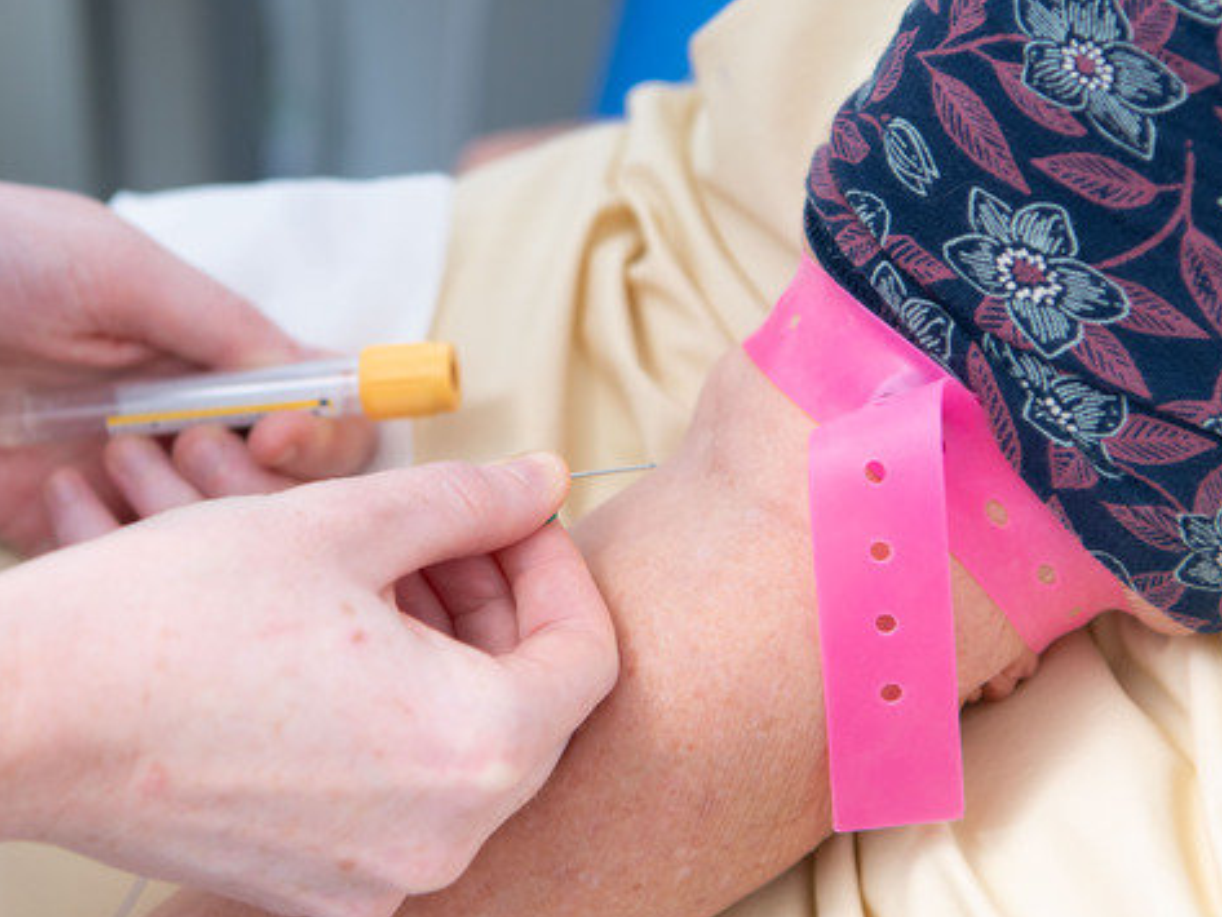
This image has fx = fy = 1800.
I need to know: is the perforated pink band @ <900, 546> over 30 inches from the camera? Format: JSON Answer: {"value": false}
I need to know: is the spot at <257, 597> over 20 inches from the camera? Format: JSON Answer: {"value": false}
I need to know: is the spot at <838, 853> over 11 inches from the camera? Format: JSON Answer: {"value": true}
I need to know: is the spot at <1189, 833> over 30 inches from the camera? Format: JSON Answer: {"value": false}
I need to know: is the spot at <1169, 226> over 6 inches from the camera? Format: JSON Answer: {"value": true}
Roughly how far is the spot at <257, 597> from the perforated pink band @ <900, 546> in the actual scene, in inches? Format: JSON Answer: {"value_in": 4.8}
